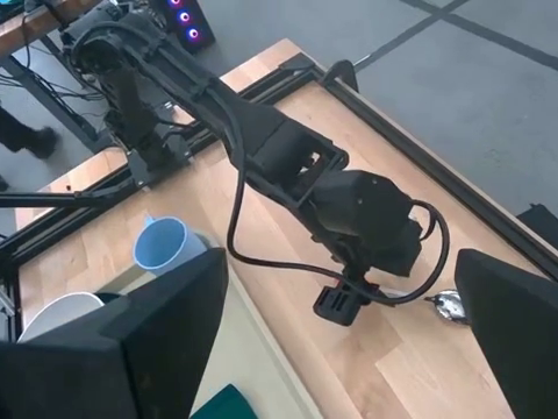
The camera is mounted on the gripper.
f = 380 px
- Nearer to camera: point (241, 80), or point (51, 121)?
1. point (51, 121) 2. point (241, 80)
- 2
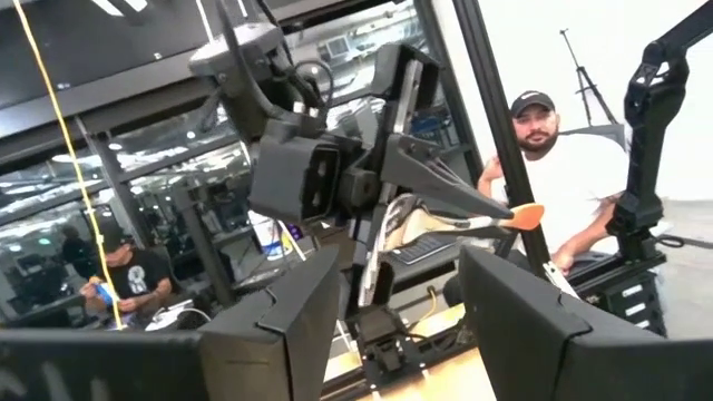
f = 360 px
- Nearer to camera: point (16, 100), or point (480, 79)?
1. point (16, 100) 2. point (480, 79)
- 2
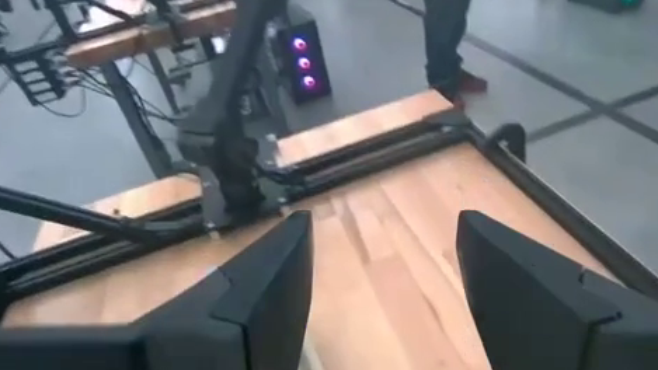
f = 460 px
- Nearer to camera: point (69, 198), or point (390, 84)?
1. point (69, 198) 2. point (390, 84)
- 1
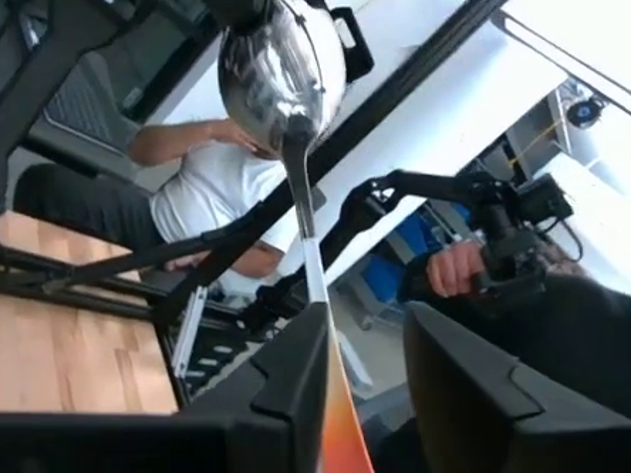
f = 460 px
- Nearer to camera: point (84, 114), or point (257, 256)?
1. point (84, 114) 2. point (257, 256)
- 1
